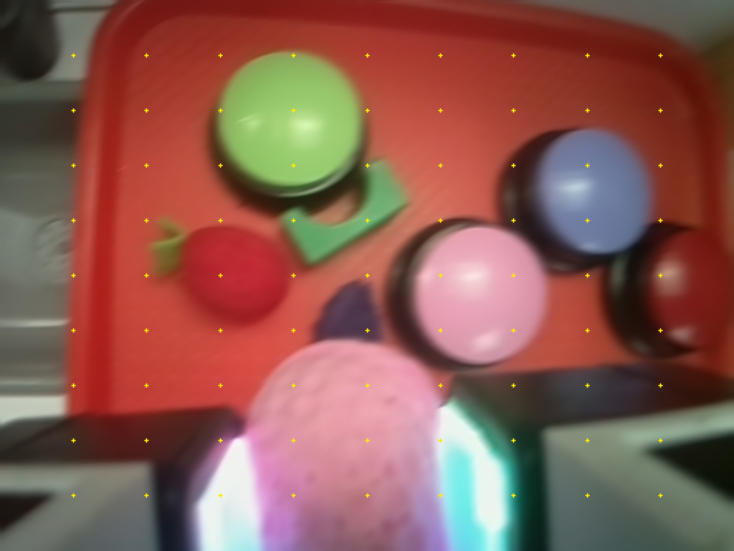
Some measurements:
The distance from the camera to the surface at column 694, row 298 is 24.6 centimetres.
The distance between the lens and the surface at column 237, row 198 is 23.0 centimetres.
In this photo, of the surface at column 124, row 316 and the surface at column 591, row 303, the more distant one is the surface at column 591, row 303.
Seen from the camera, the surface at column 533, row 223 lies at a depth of 23.7 centimetres.
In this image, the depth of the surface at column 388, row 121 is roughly 24.7 centimetres.
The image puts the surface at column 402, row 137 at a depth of 24.8 centimetres.
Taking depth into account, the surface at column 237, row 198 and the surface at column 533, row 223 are 16.4 centimetres apart.
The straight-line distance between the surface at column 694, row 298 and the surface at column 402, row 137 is 19.7 centimetres.
